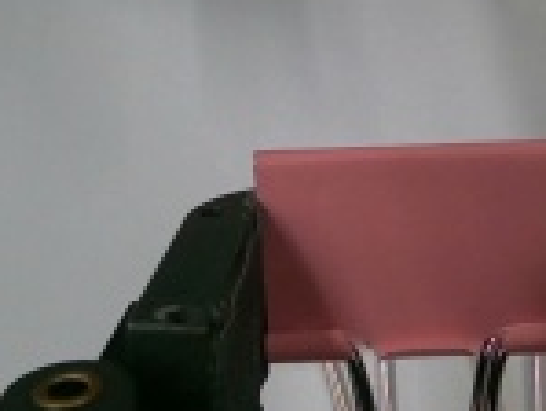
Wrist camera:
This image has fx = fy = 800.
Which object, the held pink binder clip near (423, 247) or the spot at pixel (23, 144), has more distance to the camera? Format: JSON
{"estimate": "spot at pixel (23, 144)"}
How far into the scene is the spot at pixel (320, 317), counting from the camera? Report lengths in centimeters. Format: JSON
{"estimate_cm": 8.9}
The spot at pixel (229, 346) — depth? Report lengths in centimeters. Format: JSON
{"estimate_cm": 7.2}
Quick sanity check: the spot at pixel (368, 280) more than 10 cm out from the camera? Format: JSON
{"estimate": false}
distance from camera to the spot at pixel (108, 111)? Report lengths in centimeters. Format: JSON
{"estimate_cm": 28.5}
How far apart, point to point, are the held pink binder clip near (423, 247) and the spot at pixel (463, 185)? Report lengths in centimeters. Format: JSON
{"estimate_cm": 0.8}
